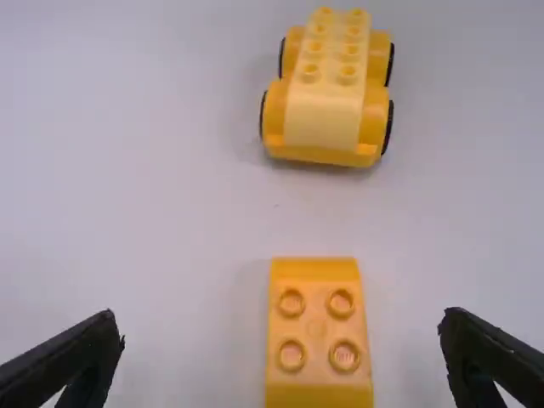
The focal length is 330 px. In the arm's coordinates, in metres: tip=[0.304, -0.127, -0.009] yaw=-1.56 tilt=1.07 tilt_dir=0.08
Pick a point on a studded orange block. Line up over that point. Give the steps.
Studded orange block: pixel (316, 326)
Going straight down, the gripper lands at: (283, 333)
Offset right in the image ≈ 0.010 m
Offset up in the image ≈ 0.002 m
Image right, in the arm's axes = (cos(yaw), sin(yaw)) = (cos(-1.56), sin(-1.56)) = (0.011, -1.000)
Image up, in the arm's axes = (-sin(yaw), cos(yaw)) = (1.000, 0.011)
Move = offset right * image right + offset up * image up = 0.010 * (0.011, -1.000) + 0.002 * (1.000, 0.011) = (0.002, -0.010) m
Goal = tip + move = (0.304, -0.127) + (0.002, -0.010) = (0.306, -0.137) m
Length of the move = sqrt(0.002^2 + (-0.010)^2) = 0.010 m
Lined up to begin with (within 0.02 m)? 0.010 < 0.02, so yes
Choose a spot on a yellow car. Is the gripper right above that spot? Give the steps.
Yellow car: pixel (327, 105)
Going straight down, the gripper lands at: (283, 333)
Offset right in the image ≈ 0.022 m
Offset up in the image ≈ 0.088 m
Image right, in the arm's axes = (cos(yaw), sin(yaw)) = (cos(-1.56), sin(-1.56)) = (0.011, -1.000)
Image up, in the arm's axes = (-sin(yaw), cos(yaw)) = (1.000, 0.011)
Move = offset right * image right + offset up * image up = 0.022 * (0.011, -1.000) + 0.088 * (1.000, 0.011) = (0.088, -0.021) m
Goal = tip + move = (0.304, -0.127) + (0.088, -0.021) = (0.392, -0.148) m
Length of the move = sqrt(0.088^2 + (-0.021)^2) = 0.090 m
Lined up (within 0.02 m)? 0.090 >= 0.02, so no
